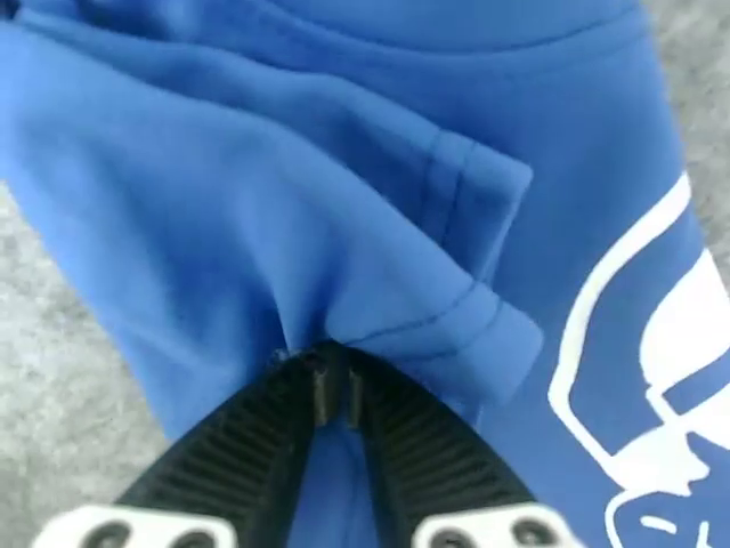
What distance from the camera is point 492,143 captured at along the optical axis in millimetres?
105

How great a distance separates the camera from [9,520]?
14.2 centimetres

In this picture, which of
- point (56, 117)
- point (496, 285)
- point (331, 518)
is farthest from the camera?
point (331, 518)

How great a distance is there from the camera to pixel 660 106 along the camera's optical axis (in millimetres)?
102

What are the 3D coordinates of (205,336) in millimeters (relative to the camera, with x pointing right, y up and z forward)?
(-39, -14, 118)

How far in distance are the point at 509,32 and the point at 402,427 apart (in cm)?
7.7

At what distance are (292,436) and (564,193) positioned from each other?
7.4 centimetres

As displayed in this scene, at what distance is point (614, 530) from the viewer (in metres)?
0.136

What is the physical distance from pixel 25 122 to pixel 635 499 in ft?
0.533

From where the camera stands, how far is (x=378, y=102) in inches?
4.00

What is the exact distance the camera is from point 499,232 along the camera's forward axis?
0.110 metres

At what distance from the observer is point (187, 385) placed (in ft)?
0.403

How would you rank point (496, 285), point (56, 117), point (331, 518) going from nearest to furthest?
point (56, 117)
point (496, 285)
point (331, 518)

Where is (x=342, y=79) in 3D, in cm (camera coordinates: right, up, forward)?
(-0.7, 3.8, 10.1)

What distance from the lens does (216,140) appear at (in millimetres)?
99

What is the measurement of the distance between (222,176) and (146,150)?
0.049 ft

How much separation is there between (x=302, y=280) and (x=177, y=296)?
2.8 cm

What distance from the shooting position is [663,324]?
11.5 cm

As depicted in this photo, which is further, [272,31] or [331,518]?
[331,518]

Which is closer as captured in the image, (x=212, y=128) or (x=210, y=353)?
(x=212, y=128)

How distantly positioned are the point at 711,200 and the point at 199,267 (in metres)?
0.114

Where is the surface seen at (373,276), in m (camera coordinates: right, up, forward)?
(-0.001, 0.000, 0.110)
